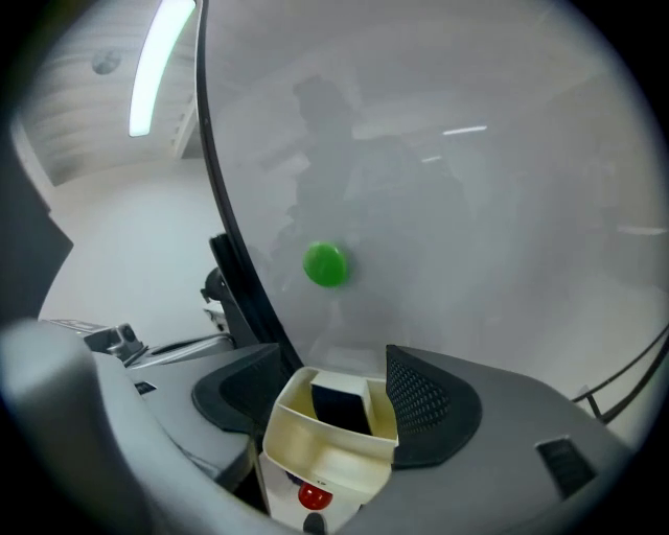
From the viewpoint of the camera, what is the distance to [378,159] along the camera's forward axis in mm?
90

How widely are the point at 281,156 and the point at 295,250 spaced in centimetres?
8.2

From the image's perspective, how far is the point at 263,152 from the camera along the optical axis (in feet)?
0.380

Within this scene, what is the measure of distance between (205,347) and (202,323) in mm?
2476

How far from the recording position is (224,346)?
12.4cm

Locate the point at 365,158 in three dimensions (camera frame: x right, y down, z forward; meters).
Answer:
(0.021, -0.073, 0.093)

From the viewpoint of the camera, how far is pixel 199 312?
1723 mm

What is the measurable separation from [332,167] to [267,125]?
7.7 cm

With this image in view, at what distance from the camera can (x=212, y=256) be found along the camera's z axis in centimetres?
196.8

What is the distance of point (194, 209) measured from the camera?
1755 mm

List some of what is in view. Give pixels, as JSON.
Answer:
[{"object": "green magnet", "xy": [325, 264]}, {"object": "eraser", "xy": [337, 408]}, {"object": "cream whiteboard box", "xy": [331, 444]}]

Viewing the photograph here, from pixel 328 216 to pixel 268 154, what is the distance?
0.081m

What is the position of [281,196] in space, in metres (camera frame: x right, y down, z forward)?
(-0.045, -0.059, 0.124)

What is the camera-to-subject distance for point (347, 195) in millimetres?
106

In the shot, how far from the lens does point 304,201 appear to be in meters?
0.119
